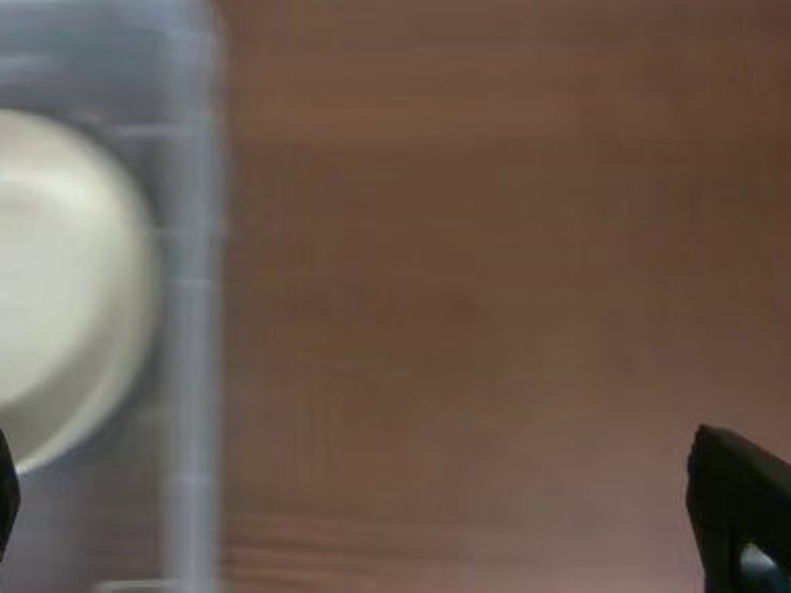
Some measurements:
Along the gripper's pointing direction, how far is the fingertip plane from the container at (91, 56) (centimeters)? roughly 31.2 cm
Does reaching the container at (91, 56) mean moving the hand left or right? left
